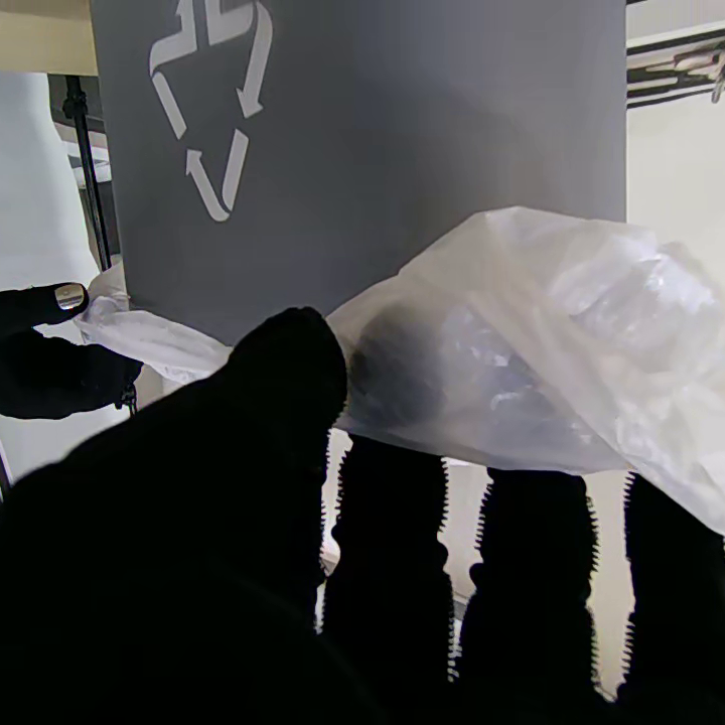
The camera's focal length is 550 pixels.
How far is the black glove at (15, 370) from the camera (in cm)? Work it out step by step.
Physical size ≈ 7.5 cm
Edges: (6, 291), (21, 418)
Apparent size = √((21 - 6)² + (418 - 291)²) = 128 px
Depth = focal length × physical size / apparent size = 550 × 7.5 / 128 = 32.2 cm
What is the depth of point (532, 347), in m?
0.105
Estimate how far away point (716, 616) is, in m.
0.101
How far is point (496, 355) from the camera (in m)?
0.108
